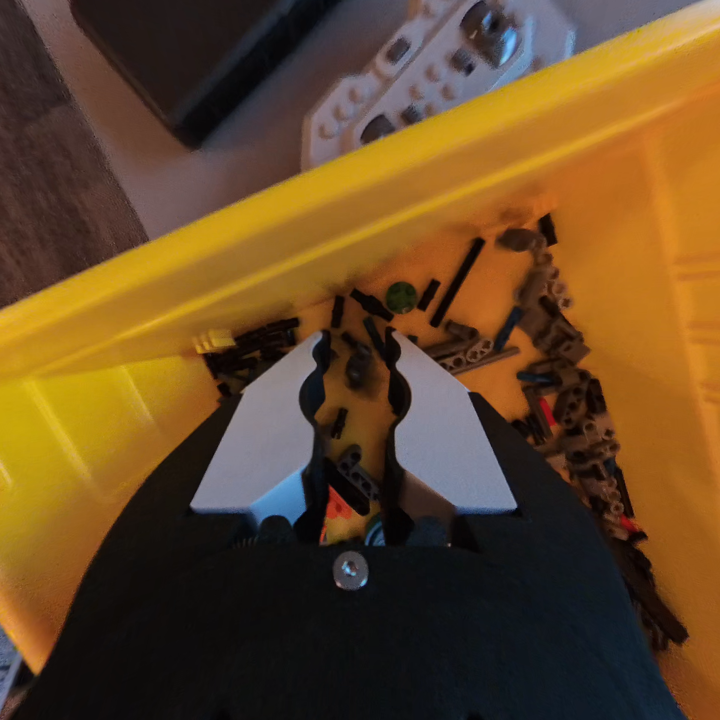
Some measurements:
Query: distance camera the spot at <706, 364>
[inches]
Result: 4.2 in or so.
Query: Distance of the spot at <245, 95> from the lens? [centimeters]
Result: Around 13.3 cm.
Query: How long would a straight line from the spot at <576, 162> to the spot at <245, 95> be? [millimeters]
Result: Just about 136 mm.
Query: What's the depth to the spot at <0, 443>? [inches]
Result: Roughly 2.8 in.
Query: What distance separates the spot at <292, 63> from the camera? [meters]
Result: Its depth is about 0.137 m.
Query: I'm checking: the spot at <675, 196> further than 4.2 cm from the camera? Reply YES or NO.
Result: YES.
